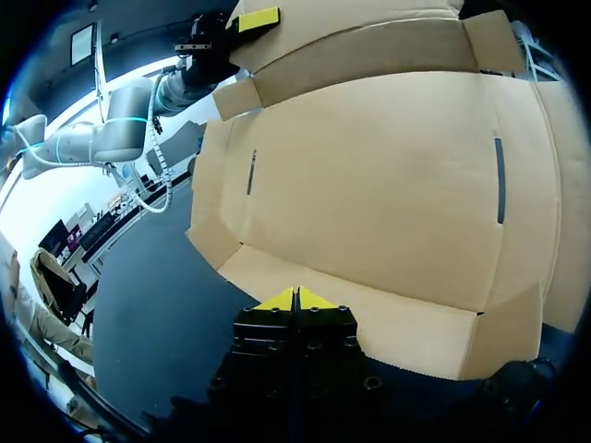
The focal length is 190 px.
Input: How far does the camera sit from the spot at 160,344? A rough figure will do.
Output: Around 10 cm.
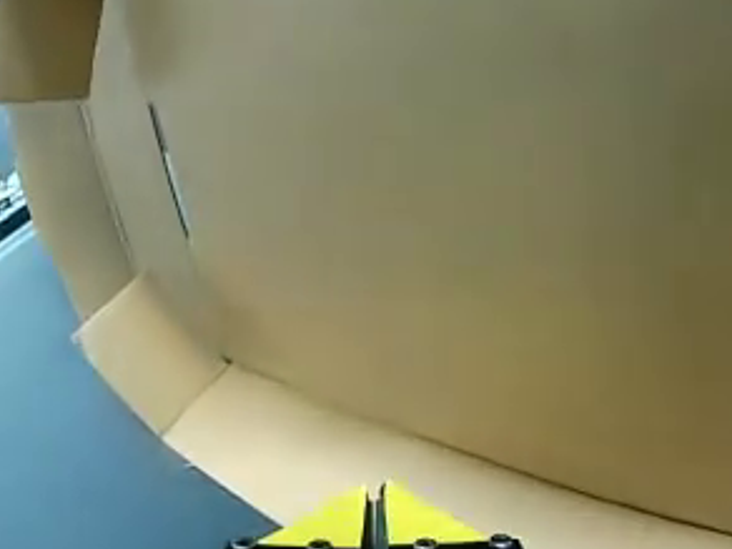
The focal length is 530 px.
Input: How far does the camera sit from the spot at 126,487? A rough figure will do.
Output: Around 14 cm.
